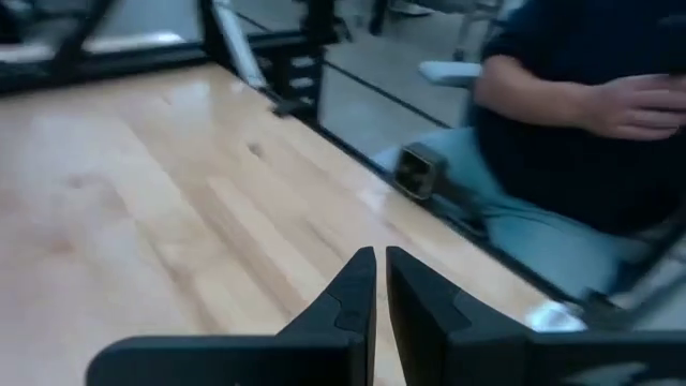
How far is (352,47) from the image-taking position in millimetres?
3238

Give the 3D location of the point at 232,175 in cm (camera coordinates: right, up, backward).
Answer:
(-12.1, 2.3, -36.9)

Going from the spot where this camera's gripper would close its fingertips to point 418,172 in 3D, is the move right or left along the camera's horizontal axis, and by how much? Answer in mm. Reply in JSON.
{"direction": "right", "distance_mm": 63}

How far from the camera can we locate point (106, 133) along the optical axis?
1.313 feet

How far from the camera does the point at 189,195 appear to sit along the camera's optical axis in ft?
1.10

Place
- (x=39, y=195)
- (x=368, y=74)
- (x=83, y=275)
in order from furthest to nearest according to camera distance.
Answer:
(x=368, y=74) → (x=39, y=195) → (x=83, y=275)

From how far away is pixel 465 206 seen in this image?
34.2 centimetres

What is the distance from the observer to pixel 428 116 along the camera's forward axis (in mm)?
2357

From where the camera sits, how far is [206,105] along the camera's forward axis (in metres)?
0.48

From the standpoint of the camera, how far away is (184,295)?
0.26m

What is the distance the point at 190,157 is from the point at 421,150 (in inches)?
9.87

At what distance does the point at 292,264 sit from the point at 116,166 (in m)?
0.22

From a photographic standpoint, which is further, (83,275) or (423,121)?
(423,121)

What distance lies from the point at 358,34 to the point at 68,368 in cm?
381.0

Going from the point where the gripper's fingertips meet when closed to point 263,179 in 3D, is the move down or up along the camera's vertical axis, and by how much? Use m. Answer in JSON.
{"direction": "up", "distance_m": 0.037}

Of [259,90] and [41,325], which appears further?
[259,90]

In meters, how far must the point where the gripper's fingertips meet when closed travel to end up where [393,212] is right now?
0.25

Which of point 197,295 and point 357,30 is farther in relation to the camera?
point 357,30

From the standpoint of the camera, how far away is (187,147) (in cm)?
39.7

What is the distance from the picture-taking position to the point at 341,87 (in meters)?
2.56

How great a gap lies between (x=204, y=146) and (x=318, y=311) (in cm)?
38.1

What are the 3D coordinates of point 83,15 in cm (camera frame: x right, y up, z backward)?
(-34.6, 23.8, -45.2)

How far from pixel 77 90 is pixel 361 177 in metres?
0.41

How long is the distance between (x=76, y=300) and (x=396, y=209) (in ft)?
0.90

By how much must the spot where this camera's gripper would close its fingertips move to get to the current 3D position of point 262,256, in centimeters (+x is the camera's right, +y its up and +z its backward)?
(-8.0, -3.1, -18.2)

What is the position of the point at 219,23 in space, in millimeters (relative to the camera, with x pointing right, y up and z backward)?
(-199, 272, -541)

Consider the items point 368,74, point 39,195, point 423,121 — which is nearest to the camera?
point 39,195
